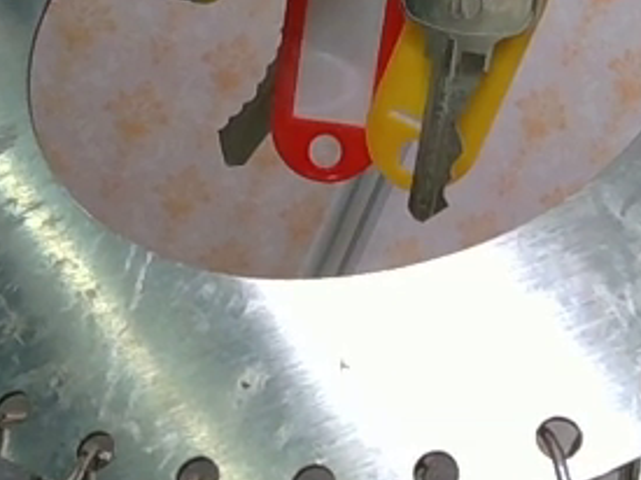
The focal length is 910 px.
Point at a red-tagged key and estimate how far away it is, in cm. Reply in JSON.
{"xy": [343, 10], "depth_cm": 16.2}
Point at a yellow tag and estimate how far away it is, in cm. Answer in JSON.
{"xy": [395, 120], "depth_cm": 16.7}
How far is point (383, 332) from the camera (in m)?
0.092
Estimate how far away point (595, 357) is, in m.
0.087
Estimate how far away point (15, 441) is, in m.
0.095
